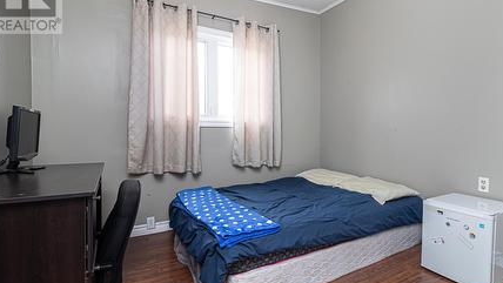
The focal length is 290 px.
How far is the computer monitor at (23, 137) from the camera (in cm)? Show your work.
Endpoints: (23, 106), (19, 169)
Actual span: about 36.9 cm
Span in the image = sqrt((23 - 19)^2 + (169 - 106)^2) = 63 px
Depth = focal length * actual span / span in the image = 290 * 36.9 / 63 = 169.9 cm
